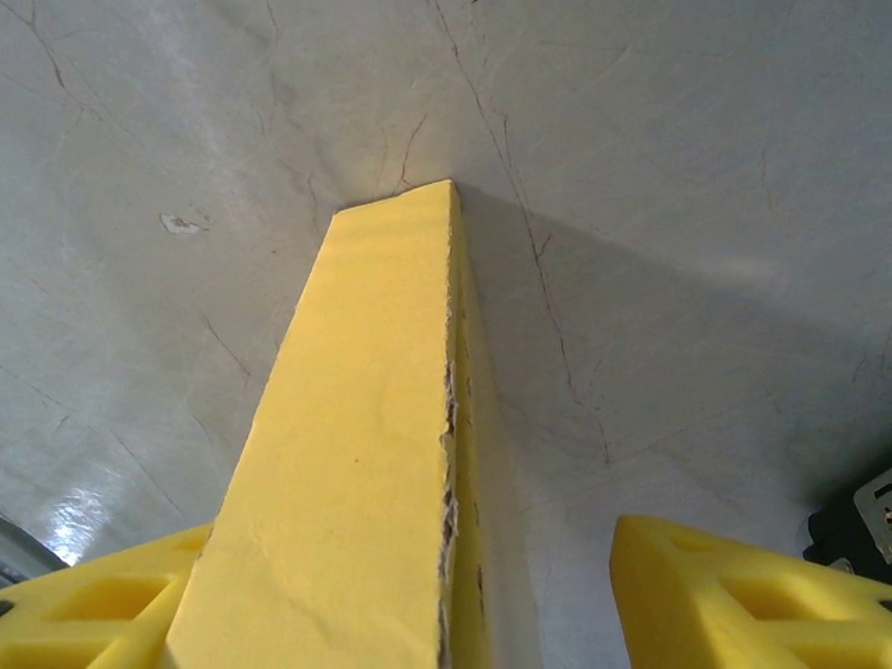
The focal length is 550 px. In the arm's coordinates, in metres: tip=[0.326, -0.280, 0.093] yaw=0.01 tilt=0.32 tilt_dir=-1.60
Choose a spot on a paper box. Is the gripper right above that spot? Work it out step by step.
Paper box: pixel (363, 460)
Going straight down, the gripper lands at: (443, 273)
Gap right in the picture ≈ -0.010 m
Gap up in the picture ≈ 0.028 m, ignoring height (the point only appears below the landing spot because of the viewpoint)
Picture right, in the arm's axes = (cos(yaw), sin(yaw)) = (cos(0.01), sin(0.01)) = (1.000, 0.010)
Picture up, in the arm's axes = (-sin(yaw), cos(yaw)) = (-0.010, 1.000)
Move = gap right × picture right + gap up × picture up = -0.010 × (1.000, 0.010) + 0.028 × (-0.010, 1.000) = (-0.010, 0.028) m
Target = tip + move = (0.326, -0.280) + (-0.010, 0.028) = (0.316, -0.252) m
Length of the move = √((-0.010)² + 0.028²) = 0.030 m
Lined up (within 0.02 m)? 0.030 ≥ 0.02, so no
